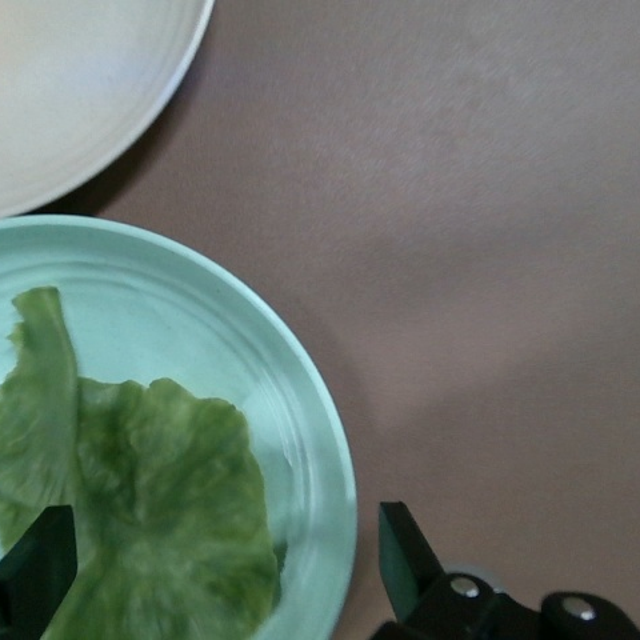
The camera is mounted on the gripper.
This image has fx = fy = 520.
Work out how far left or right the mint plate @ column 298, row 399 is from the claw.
2.4 cm right

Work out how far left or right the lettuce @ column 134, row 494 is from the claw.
3.6 cm left

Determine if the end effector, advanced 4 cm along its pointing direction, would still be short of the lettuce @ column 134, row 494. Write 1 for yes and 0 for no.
0

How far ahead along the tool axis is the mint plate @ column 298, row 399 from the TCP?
2.6 cm

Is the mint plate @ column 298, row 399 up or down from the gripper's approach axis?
up

